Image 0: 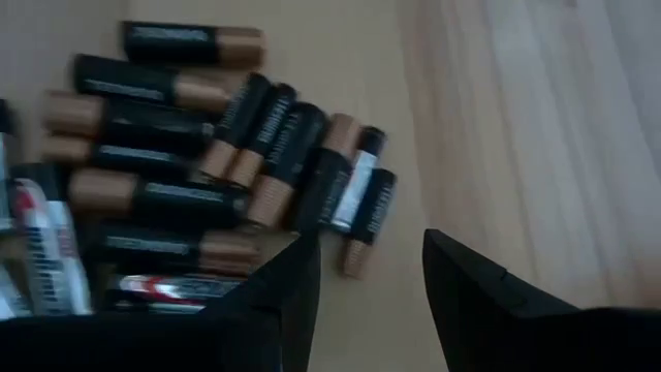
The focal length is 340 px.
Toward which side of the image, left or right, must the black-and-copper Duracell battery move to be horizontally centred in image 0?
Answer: Right.
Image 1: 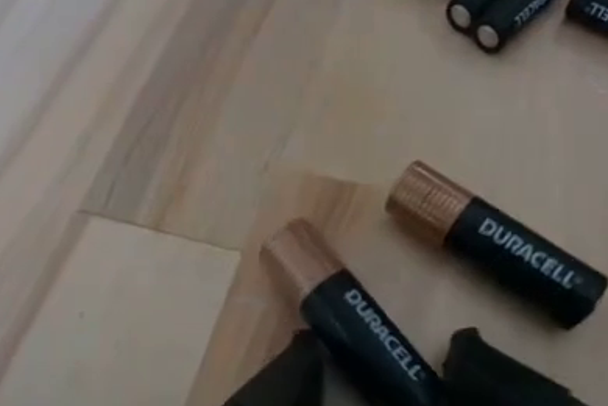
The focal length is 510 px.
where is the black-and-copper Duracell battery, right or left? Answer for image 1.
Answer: Right.
